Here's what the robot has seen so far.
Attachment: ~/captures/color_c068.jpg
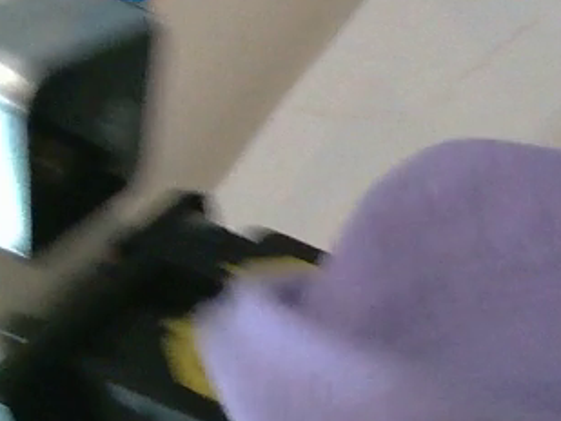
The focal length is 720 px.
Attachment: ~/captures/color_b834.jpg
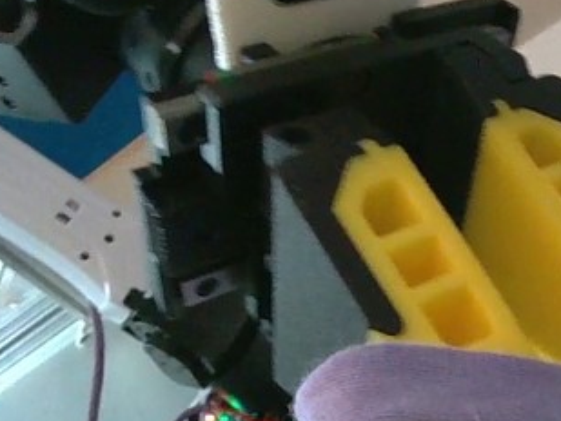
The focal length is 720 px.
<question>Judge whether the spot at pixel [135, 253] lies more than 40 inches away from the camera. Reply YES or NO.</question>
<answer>NO</answer>
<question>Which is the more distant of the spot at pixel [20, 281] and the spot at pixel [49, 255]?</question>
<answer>The spot at pixel [20, 281]</answer>
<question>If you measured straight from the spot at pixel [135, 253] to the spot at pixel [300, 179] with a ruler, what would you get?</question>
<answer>13.5 inches</answer>
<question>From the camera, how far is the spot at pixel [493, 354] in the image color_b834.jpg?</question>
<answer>4.0 inches</answer>
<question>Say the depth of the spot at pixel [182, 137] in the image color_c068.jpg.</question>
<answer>28.6 inches</answer>
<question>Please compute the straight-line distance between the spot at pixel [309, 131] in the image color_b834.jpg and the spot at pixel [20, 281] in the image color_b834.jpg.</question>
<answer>40.9 inches</answer>
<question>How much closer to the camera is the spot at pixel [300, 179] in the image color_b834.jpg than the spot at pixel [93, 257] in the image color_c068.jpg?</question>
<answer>2.1 inches</answer>
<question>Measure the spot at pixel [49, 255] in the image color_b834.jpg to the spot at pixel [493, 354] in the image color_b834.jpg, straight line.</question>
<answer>15.1 inches</answer>
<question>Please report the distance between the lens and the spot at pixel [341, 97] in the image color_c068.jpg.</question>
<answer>23.9 inches</answer>
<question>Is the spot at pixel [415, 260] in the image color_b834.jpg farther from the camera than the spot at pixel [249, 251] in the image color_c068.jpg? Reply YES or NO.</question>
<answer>NO</answer>
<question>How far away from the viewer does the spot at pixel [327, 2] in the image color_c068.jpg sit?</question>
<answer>29.4 inches</answer>
